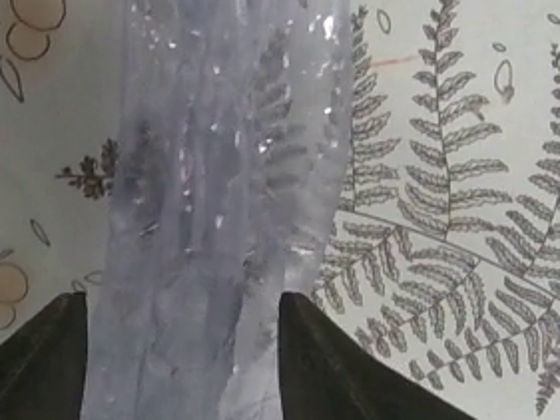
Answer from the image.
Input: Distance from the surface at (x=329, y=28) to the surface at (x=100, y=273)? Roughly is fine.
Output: ~0.07m.
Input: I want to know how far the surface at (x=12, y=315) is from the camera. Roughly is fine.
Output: ~0.17m.
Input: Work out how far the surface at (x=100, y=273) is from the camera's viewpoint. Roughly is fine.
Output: ~0.17m.
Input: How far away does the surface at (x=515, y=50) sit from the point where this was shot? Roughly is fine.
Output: ~0.18m.
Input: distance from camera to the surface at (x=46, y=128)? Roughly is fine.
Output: ~0.16m.
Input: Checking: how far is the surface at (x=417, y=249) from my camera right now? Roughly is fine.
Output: ~0.19m.
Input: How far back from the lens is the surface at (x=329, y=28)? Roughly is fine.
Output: ~0.16m.
